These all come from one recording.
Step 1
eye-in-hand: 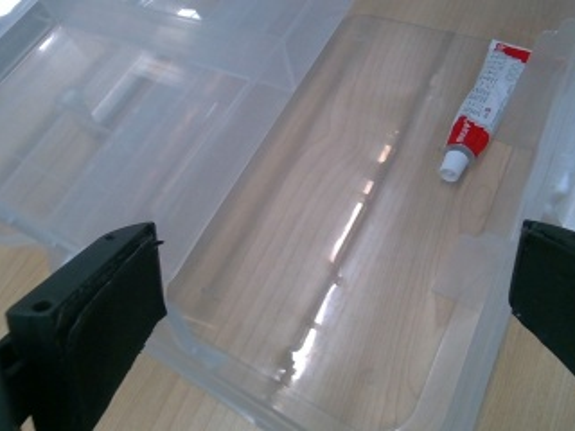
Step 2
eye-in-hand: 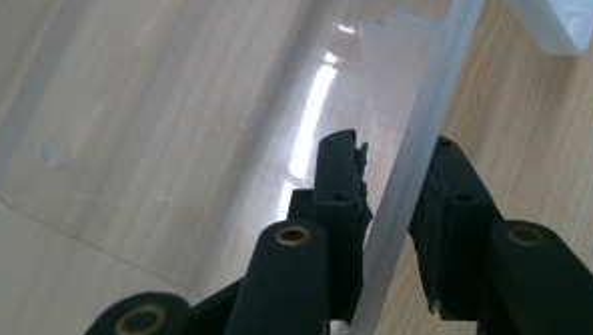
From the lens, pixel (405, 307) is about 17.3 cm away.
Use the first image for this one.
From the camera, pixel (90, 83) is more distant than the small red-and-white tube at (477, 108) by 9.8 cm.
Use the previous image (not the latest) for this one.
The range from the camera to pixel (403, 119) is 29.6 cm.
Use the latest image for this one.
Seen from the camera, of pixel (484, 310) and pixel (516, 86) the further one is pixel (516, 86).
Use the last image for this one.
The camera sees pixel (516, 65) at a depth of 17.3 cm.
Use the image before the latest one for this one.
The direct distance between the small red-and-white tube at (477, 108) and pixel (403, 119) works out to 5.1 cm.
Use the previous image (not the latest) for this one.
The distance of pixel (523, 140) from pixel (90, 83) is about 37.2 cm.
